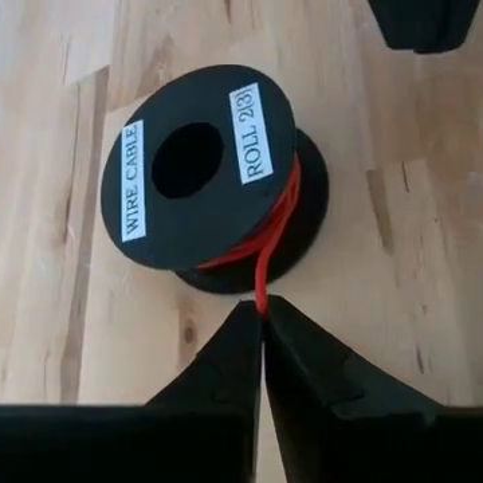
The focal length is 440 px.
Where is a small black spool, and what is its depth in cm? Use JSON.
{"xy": [197, 199], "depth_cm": 12.4}
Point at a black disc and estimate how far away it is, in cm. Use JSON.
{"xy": [227, 279], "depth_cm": 14.9}
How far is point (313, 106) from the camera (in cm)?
15.8
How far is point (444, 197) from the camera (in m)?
0.126
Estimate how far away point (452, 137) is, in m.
0.130
